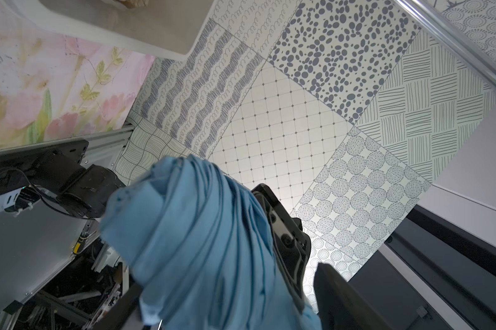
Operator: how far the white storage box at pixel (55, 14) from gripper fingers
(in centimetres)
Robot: 18.0 cm
